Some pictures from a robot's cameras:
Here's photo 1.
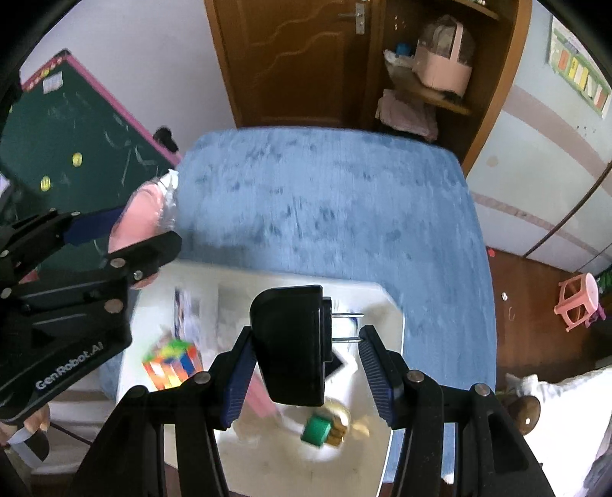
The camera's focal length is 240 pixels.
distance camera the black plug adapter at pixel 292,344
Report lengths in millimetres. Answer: 103 mm
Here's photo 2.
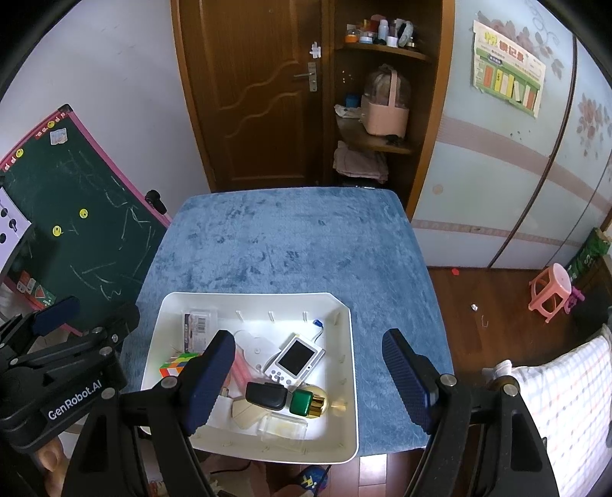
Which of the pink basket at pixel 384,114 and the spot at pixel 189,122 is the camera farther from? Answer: the spot at pixel 189,122
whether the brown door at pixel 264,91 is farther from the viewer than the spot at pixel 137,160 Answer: yep
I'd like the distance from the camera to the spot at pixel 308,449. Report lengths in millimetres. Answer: 275 mm
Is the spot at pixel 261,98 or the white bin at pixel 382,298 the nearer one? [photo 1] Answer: the white bin at pixel 382,298
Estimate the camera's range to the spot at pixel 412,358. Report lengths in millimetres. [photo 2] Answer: 86 mm
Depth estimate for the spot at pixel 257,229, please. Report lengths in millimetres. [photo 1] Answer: 366 mm
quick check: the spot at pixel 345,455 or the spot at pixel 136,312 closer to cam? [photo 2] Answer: the spot at pixel 136,312
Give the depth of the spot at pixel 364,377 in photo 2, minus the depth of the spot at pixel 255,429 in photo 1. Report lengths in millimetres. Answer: 119 mm
